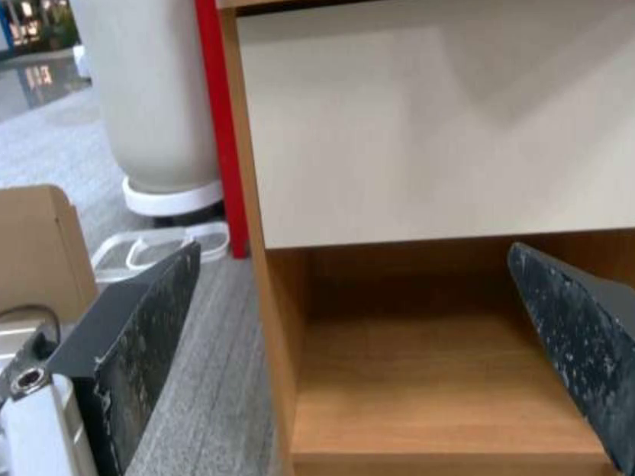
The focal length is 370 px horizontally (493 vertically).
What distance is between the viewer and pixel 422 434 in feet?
1.418

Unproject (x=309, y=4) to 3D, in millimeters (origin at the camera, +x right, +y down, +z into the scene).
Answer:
(-6, -127, 270)

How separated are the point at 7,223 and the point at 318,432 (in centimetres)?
67.7

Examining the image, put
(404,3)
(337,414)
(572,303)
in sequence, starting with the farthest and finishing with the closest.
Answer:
(337,414) → (404,3) → (572,303)

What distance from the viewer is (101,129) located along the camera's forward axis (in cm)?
200.2

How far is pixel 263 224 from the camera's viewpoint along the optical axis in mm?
332

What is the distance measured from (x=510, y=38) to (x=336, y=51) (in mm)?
124

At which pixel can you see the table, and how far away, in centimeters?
[449, 123], 28.8 centimeters

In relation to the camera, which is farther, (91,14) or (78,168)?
(78,168)

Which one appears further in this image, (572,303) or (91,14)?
(91,14)

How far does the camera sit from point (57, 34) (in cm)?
508.1

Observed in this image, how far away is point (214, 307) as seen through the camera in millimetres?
772

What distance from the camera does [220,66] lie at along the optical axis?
76.1cm

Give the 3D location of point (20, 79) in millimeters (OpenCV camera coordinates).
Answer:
(-3145, -1261, 3949)

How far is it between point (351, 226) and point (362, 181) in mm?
33

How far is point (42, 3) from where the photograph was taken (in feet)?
16.318

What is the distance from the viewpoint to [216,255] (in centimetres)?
91.7

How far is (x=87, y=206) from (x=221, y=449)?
987 millimetres
